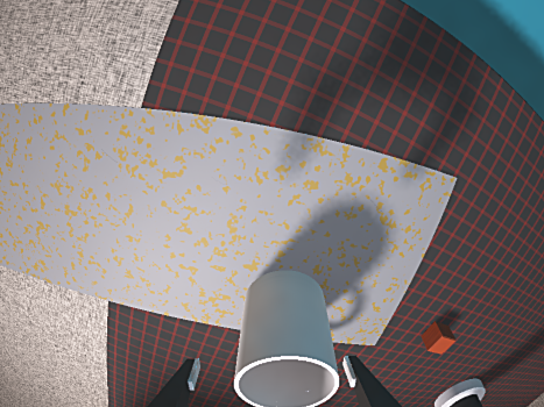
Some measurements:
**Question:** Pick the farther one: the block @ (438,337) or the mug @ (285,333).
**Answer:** the block

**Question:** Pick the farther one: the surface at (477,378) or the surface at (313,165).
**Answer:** the surface at (477,378)

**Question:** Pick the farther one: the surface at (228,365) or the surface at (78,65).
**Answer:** the surface at (78,65)

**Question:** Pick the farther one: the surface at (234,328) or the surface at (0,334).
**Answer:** the surface at (0,334)

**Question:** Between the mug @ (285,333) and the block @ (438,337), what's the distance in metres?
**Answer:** ~0.195 m

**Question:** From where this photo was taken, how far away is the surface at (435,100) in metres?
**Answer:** ~0.198 m

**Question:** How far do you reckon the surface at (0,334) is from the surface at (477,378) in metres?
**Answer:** ~2.699 m

